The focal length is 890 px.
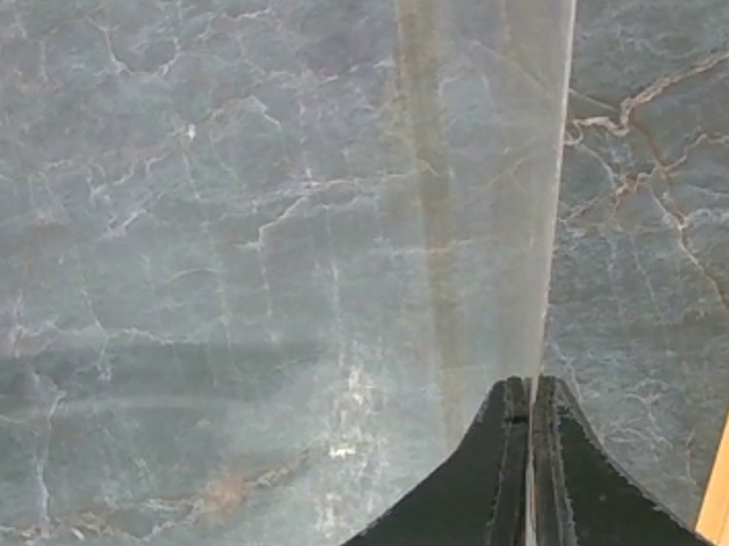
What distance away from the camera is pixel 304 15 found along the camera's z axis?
0.257 m

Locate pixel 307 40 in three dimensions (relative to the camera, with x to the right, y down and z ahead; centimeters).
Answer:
(-1.5, -6.5, 25.7)

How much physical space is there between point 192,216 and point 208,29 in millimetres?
54

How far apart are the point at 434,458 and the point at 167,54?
5.56 inches

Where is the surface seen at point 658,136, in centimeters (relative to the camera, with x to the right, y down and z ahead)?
(7.4, -3.4, 21.4)

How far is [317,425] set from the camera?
9.91 inches

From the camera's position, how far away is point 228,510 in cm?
26.3

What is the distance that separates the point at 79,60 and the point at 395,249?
11.8 cm

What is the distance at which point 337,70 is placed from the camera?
25.2 centimetres

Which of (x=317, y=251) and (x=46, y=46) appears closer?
(x=317, y=251)

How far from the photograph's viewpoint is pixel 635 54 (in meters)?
0.217

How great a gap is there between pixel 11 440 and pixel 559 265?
18.0 centimetres

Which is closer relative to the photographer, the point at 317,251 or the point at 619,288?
the point at 619,288

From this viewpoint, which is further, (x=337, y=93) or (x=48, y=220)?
(x=48, y=220)

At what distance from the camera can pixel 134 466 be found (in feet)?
0.907

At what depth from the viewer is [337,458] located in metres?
0.249

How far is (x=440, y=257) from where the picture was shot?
23.8cm

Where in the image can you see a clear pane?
(185, 169)
